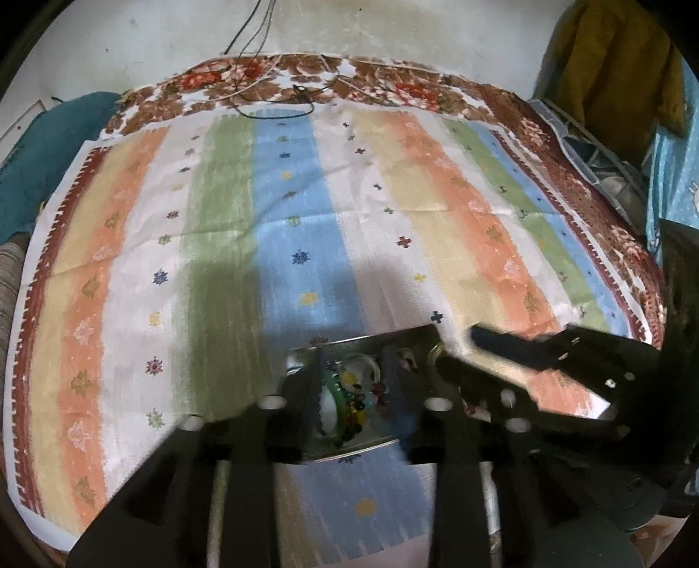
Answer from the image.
farther from camera: the surface at (x=454, y=136) or the surface at (x=372, y=364)?
surface at (x=454, y=136)
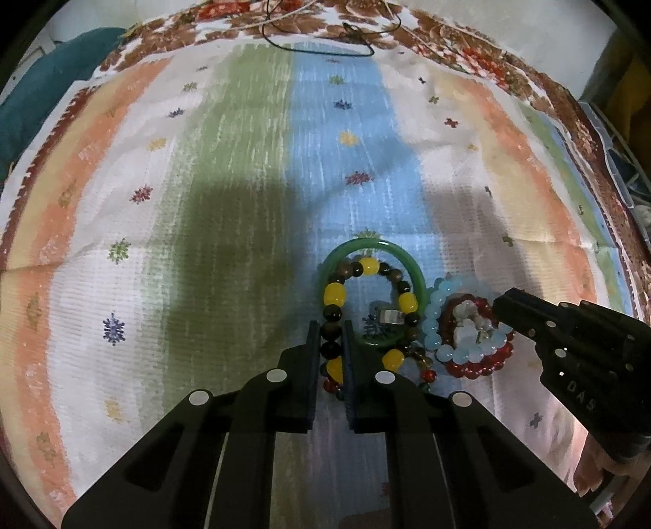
farther from camera: the surface at (x=166, y=442) or the surface at (x=309, y=263)?
surface at (x=309, y=263)
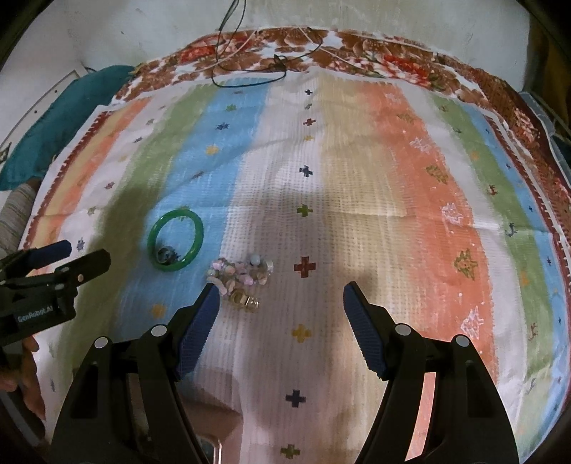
farther from camera: the surface at (x=217, y=367) or the surface at (x=287, y=89)?
surface at (x=287, y=89)
